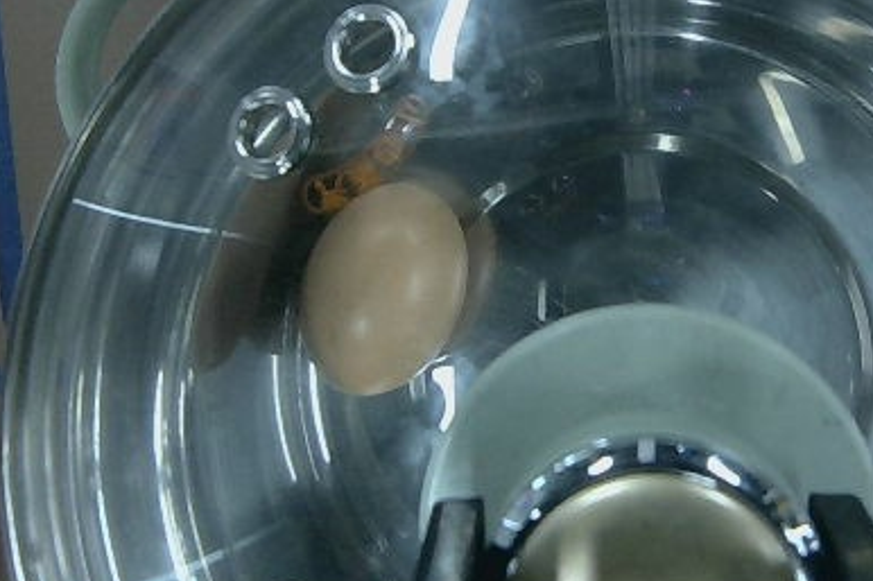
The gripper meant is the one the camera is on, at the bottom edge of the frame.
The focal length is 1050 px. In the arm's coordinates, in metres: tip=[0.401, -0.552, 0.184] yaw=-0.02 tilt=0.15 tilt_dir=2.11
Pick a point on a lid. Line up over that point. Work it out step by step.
Lid: pixel (770, 68)
Where the gripper would land: (645, 562)
Error right in the picture ≈ 0.031 m
Error up in the picture ≈ 0.089 m
Picture right, in the arm's axes = (cos(yaw), sin(yaw)) = (cos(-0.02), sin(-0.02)) = (1.000, -0.020)
Picture up, in the arm's axes = (-sin(yaw), cos(yaw)) = (0.020, 1.000)
Move = error right × picture right + error up × picture up = 0.031 × (1.000, -0.020) + 0.089 × (0.020, 1.000) = (0.033, 0.088) m
Goal = tip + move = (0.401, -0.552) + (0.033, 0.088) = (0.434, -0.464) m
Distance to move = √(0.033² + 0.088²) = 0.094 m
Lined up before the move (within 0.02 m)? 0.094 ≥ 0.02, so no
